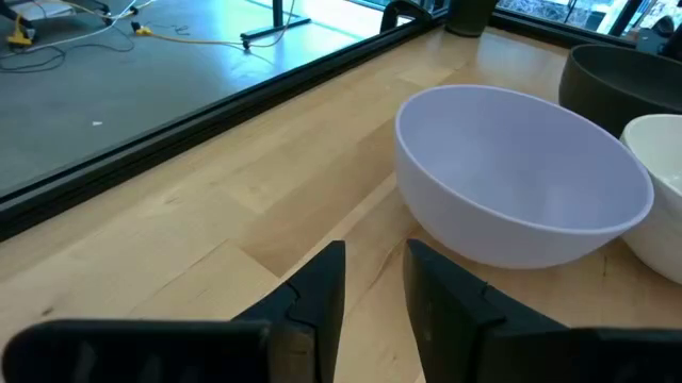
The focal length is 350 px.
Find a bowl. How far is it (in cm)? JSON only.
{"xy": [524, 186], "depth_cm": 27.3}
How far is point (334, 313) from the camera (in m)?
0.08
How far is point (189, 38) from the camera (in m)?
2.65
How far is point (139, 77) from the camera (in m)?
2.16
